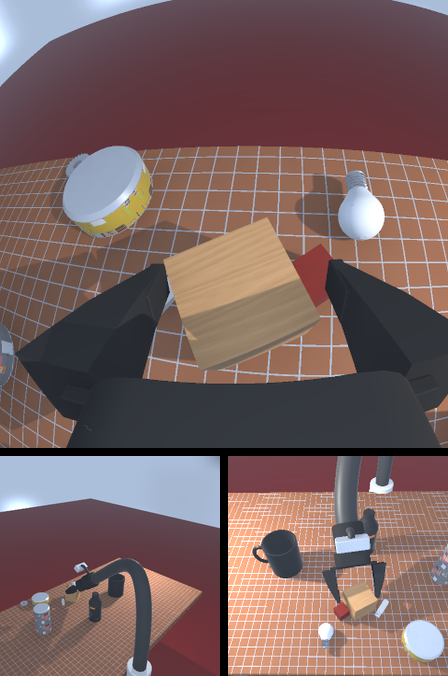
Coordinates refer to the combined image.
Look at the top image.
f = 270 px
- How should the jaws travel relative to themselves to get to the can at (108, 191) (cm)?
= left by 11.1, up by 2.7, forward by 8.1
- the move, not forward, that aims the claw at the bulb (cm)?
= right by 7.7, up by 2.1
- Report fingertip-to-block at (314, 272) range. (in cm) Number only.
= 4.6
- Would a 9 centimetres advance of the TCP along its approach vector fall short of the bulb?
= no
